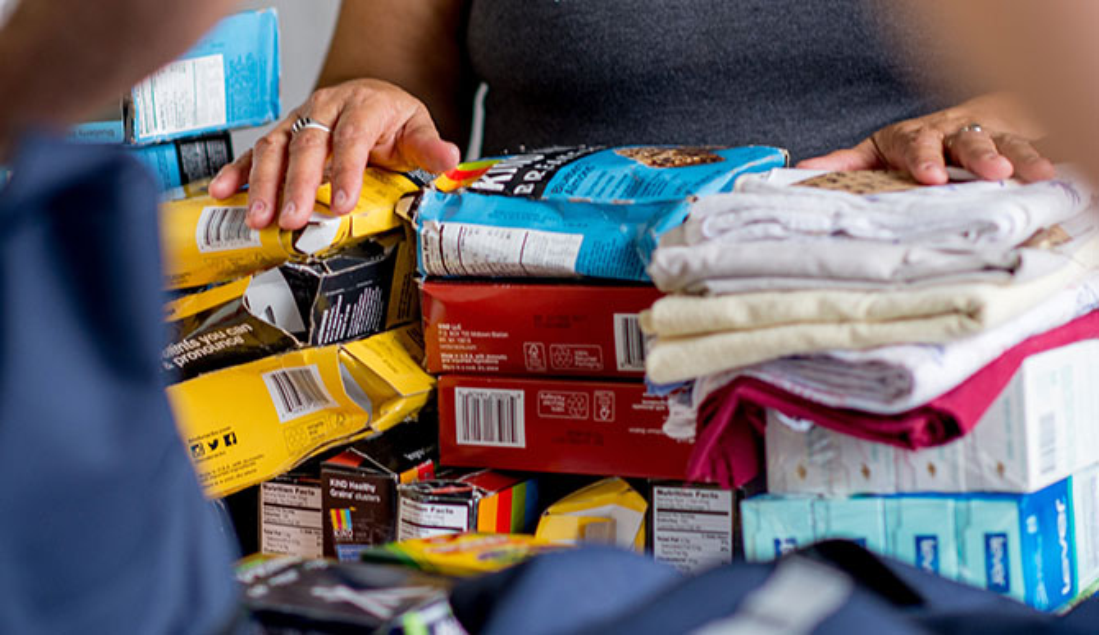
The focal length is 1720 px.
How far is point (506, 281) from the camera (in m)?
0.949
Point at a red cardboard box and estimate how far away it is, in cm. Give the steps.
Location: (558, 429)
Opposite edges: (440, 415), (689, 445)
Size in the image = sqrt((689 - 440)**2 + (445 - 415)**2) = 251 px
True size ~ 13.9 cm
Distance from the camera = focal length * true size / size in the image = 1720 * 13.9 / 251 = 95.3 cm
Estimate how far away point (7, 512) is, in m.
0.586
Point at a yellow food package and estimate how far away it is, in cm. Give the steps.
Location: (296, 406)
Opposite edges: (187, 442), (417, 366)
Size in the image = sqrt((417 - 187)**2 + (442 - 366)**2) = 242 px
True size ~ 13.7 cm
Distance from the camera = focal length * true size / size in the image = 1720 * 13.7 / 242 = 97.4 cm
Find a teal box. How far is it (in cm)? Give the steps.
Location: (952, 535)
Opposite edges: (745, 519), (1096, 545)
Size in the image = sqrt((1096 - 745)**2 + (545 - 519)**2) = 352 px
True size ~ 17.0 cm
Distance from the camera = focal length * true size / size in the image = 1720 * 17.0 / 352 = 83.1 cm
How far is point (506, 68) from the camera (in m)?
1.174
